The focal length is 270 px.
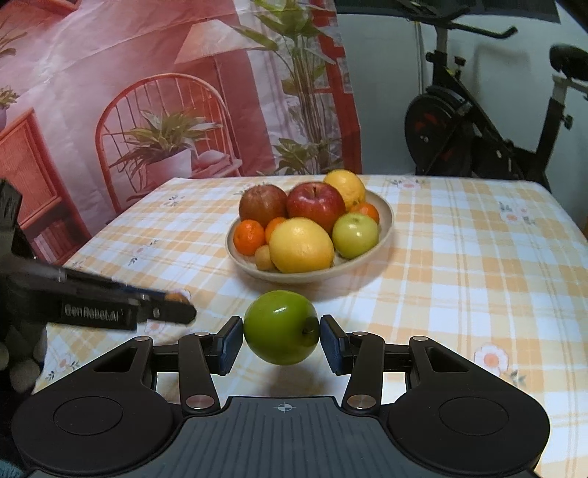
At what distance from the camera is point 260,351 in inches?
5.31

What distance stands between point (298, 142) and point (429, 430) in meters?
0.958

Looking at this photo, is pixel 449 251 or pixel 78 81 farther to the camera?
pixel 78 81

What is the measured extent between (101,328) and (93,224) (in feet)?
2.425

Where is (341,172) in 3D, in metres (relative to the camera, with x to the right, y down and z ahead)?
(0.074, -0.106, 0.325)

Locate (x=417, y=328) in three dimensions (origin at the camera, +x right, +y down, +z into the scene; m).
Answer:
(0.108, 0.057, 0.196)

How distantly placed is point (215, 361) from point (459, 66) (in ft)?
4.292

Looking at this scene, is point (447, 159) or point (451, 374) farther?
point (447, 159)

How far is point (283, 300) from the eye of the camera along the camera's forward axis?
5.31 inches

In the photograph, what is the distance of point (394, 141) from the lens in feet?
4.535

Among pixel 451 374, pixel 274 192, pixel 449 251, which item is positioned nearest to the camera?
pixel 451 374

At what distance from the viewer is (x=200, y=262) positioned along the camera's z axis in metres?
0.343

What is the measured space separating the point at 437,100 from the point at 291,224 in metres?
1.185

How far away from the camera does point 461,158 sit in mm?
981

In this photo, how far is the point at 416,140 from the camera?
120.6 cm

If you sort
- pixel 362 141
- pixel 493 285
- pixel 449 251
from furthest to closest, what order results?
pixel 362 141
pixel 449 251
pixel 493 285

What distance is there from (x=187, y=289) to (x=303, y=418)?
0.909ft

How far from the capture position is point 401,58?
1.107 meters

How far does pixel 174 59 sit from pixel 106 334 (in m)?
0.724

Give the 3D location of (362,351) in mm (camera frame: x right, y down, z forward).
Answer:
(26, 31, 84)

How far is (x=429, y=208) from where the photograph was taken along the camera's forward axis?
32.5cm

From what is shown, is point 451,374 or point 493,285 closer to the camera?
point 451,374

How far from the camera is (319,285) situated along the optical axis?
26.4 centimetres
